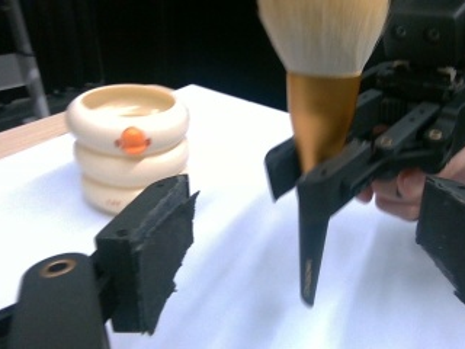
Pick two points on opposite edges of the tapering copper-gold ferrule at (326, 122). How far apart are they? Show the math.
True size ≈ 2.6 cm
Edge pixels: (292, 122), (350, 122)
Size in pixels = 350 - 292 = 58 px
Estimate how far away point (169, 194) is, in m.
0.083
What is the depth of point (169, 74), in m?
1.436
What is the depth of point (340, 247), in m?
0.311
